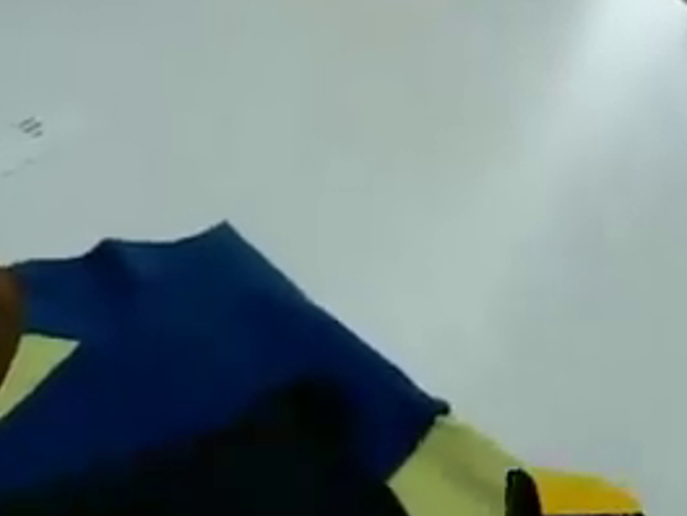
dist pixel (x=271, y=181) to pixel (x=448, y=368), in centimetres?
14.9 cm

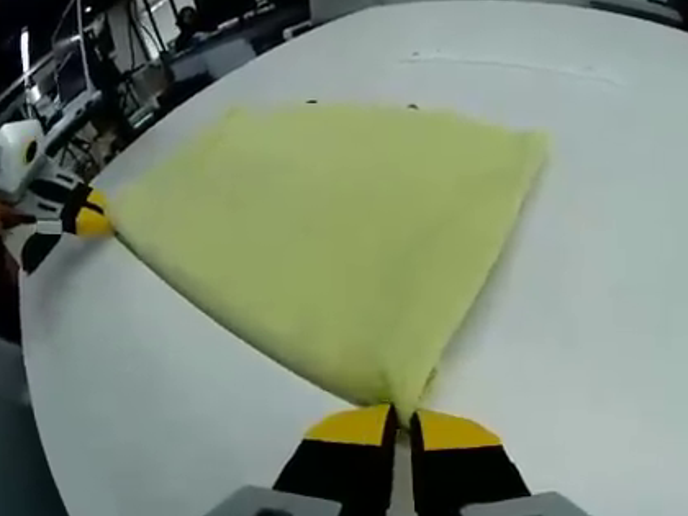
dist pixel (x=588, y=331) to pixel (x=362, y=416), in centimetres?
10.0 cm

